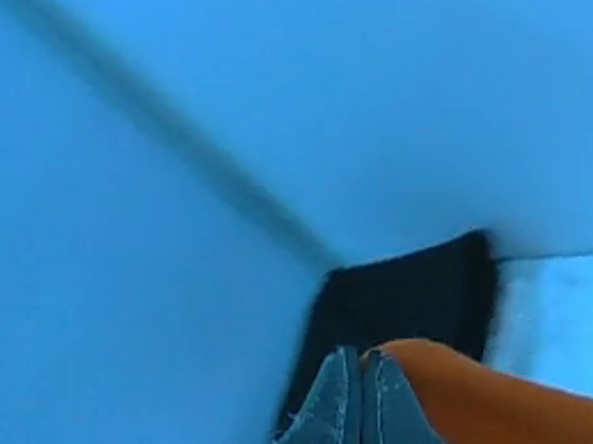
The spot at (x=147, y=202) is how far from the camera?
(A) 101.7 centimetres (B) 465.7 centimetres (C) 217.6 centimetres
(A)
How far do you reckon the spot at (x=337, y=424) is from the spot at (x=147, y=202)?
(A) 92.5 centimetres (B) 323.5 centimetres (C) 173.0 centimetres
(A)
Can you tell me which is farther away, the spot at (x=337, y=424) or the spot at (x=214, y=65)?
(A) the spot at (x=214, y=65) (B) the spot at (x=337, y=424)
(A)
Tell me the distance between the camera and the spot at (x=239, y=165).
(A) 191.0 centimetres (B) 106.1 centimetres
(B)
Give me the range from the camera to the spot at (x=154, y=111).
(A) 101.0 centimetres (B) 23.4 centimetres (C) 11.2 centimetres (D) 48.6 centimetres
(A)
What distance is there between the spot at (x=214, y=65) and the spot at (x=154, y=111)?
(A) 13.6 centimetres (B) 7.5 centimetres
(A)
